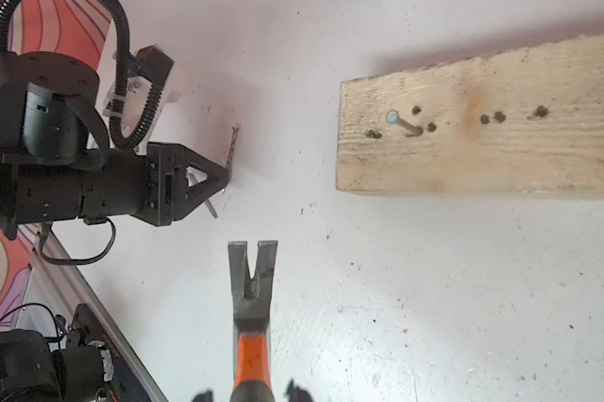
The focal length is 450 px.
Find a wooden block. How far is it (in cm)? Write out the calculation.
Pixel: (585, 117)
Edge pixels: (528, 48), (528, 193)
Size in pixels = 193 − 48 = 145 px
True size ≈ 7.9 cm
Distance from the camera = focal length × true size ÷ size in pixels = 450 × 7.9 ÷ 145 = 24.5 cm
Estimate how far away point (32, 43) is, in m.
0.676
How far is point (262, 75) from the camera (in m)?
0.462
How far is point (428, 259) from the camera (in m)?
0.321
